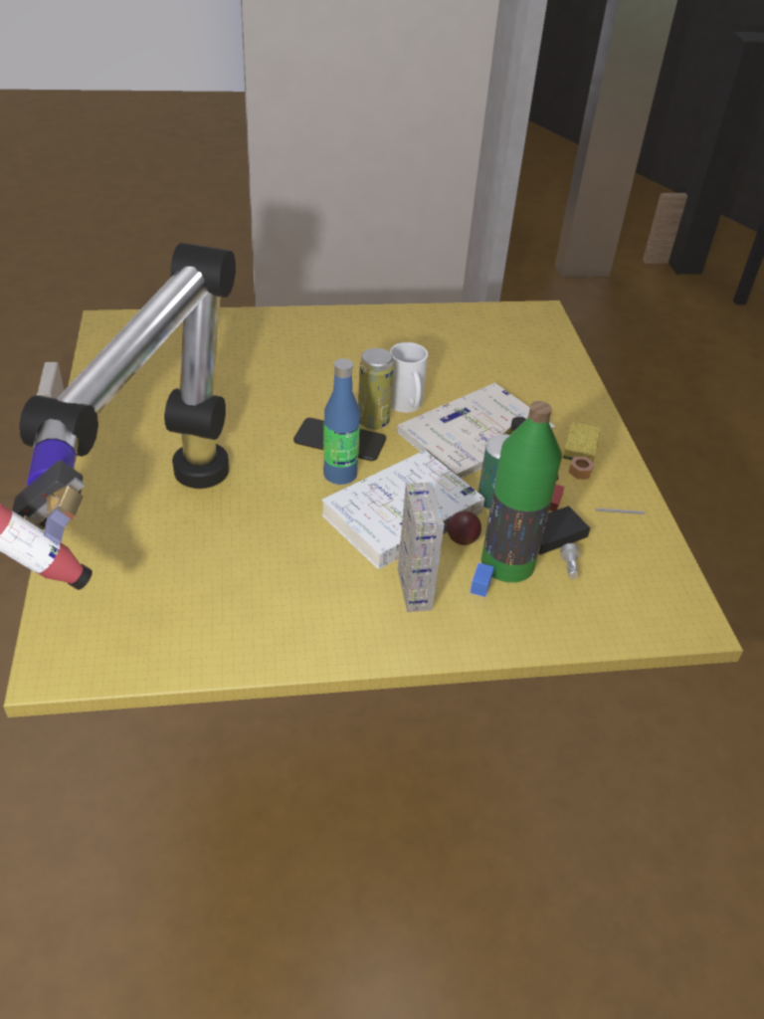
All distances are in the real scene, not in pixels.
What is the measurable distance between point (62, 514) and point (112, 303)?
8.940 ft

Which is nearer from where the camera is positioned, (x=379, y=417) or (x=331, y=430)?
(x=331, y=430)

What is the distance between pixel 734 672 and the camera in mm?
2419

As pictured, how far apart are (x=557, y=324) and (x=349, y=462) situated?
71.8 cm

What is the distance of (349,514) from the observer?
58.65 inches

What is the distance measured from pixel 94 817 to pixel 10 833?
0.175m

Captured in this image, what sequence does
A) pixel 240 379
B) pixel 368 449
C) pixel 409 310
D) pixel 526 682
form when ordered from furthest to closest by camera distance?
pixel 526 682 > pixel 409 310 > pixel 240 379 > pixel 368 449

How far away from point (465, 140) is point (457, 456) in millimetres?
1258

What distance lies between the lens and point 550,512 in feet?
5.041

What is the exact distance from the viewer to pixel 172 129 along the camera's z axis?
4913 mm

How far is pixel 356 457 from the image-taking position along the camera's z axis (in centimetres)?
157.6

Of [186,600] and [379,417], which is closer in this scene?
[186,600]

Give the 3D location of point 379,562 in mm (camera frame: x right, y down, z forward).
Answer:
(-4, 84, 1442)

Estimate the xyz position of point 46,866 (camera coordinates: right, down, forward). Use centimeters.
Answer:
(-71.2, 75.7, 193.9)

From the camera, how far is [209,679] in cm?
128.1

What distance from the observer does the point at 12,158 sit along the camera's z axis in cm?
453.5

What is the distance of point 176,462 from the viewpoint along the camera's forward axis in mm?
1563
